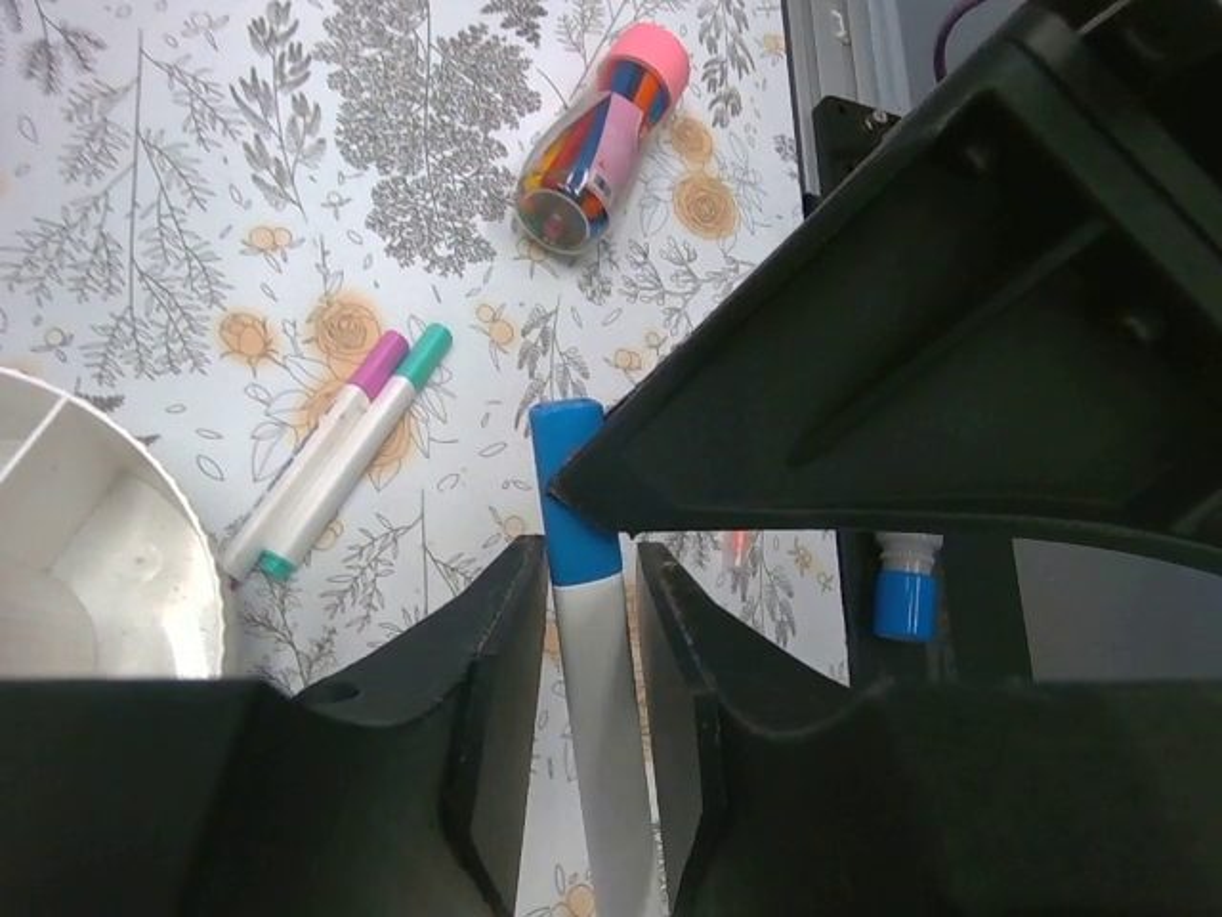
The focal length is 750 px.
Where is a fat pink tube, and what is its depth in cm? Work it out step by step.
Location: (596, 134)
Edge pixels: (565, 115), (638, 156)
Apparent size = √((638 - 565)² + (156 - 115)²) = 84 px
Real size ≈ 3.8 cm
Distance from the camera = focal length · real size / apparent size = 750 · 3.8 / 84 = 33.9 cm
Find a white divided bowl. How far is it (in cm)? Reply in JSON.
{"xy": [86, 554], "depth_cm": 23.9}
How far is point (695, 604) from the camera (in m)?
0.106
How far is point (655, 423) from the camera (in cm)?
11.3
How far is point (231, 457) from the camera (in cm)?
28.7
